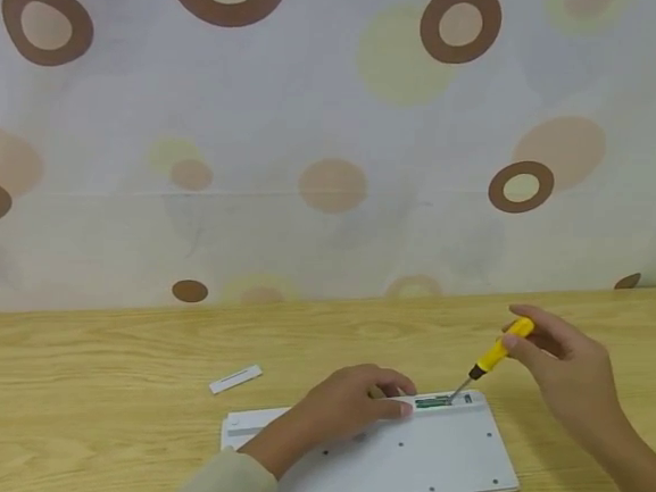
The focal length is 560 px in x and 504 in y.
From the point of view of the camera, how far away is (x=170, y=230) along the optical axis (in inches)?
26.02

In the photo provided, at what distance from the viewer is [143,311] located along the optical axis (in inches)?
28.50

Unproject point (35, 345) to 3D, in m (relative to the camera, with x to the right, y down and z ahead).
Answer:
(-0.349, 0.135, 0.691)

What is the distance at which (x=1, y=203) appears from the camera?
622mm

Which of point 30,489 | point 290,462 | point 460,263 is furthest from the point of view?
point 460,263

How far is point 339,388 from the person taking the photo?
0.52m

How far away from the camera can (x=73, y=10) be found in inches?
19.61

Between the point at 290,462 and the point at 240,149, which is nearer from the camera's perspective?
the point at 290,462

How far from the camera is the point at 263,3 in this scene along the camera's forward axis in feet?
1.65

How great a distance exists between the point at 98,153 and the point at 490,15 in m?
0.40

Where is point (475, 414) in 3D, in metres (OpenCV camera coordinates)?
(0.154, 0.195, 0.564)

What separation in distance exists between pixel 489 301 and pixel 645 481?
0.34 meters

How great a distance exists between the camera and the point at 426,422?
555 mm

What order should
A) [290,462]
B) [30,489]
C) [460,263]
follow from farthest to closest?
[460,263]
[30,489]
[290,462]

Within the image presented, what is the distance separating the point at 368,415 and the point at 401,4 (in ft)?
1.39

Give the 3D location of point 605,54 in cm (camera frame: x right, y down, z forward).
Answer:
(26.6, -20.2, 54.0)

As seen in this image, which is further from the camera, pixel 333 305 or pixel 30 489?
pixel 333 305

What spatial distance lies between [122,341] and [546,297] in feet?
1.80

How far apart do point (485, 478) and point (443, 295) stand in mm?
279

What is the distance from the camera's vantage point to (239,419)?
0.57 m

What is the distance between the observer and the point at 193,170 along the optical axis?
612mm

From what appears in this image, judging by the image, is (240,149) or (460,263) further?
(460,263)

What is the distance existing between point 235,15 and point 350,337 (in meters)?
0.40
